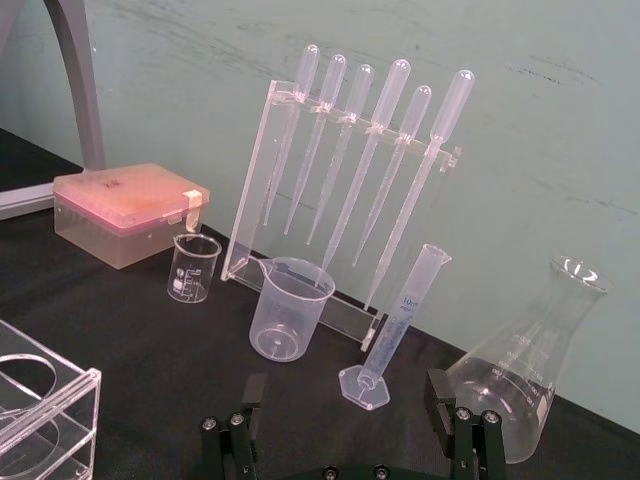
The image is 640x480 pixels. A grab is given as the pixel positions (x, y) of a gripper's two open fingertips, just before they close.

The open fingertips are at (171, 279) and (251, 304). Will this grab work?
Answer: No

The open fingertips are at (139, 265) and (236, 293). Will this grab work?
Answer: Yes

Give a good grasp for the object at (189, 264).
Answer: [[159, 263], [220, 287]]

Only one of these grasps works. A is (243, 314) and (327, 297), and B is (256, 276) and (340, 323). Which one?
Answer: B

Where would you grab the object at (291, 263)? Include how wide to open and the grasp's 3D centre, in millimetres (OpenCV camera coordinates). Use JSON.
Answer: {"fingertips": [[237, 289], [336, 323]], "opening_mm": 83, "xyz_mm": [-29, 48, 313]}

